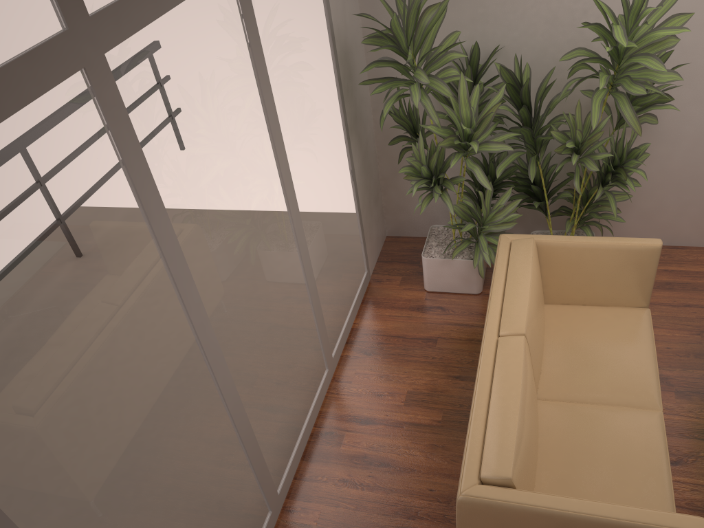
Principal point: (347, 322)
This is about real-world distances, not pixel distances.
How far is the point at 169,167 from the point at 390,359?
2272 mm

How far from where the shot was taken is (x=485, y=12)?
3.75 m

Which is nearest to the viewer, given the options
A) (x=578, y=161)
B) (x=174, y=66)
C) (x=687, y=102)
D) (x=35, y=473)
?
(x=35, y=473)

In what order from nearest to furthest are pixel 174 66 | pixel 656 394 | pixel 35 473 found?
pixel 35 473, pixel 174 66, pixel 656 394

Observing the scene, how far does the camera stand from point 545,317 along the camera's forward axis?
353 centimetres

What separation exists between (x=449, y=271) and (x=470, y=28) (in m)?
1.57

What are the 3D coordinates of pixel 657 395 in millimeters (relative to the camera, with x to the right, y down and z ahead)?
(1530, 359, 2996)

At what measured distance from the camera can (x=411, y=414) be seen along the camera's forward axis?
365 centimetres

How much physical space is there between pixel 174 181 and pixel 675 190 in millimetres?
3559

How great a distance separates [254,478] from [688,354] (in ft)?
8.83

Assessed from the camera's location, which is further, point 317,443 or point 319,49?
point 317,443

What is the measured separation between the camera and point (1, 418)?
1.49m

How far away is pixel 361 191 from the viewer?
430 centimetres

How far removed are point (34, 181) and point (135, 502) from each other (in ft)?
3.56

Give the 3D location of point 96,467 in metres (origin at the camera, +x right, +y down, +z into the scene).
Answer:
(-0.76, 0.44, 1.83)

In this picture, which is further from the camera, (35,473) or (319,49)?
(319,49)

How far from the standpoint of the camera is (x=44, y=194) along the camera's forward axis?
1.56 metres

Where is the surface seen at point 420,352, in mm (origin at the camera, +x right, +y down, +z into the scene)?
(483, 195, 4028)

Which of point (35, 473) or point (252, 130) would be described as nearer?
point (35, 473)

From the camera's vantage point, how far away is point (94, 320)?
1.78 metres

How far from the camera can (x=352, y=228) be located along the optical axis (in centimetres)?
414

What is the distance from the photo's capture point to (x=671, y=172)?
4.11m

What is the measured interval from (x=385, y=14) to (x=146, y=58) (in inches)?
97.5
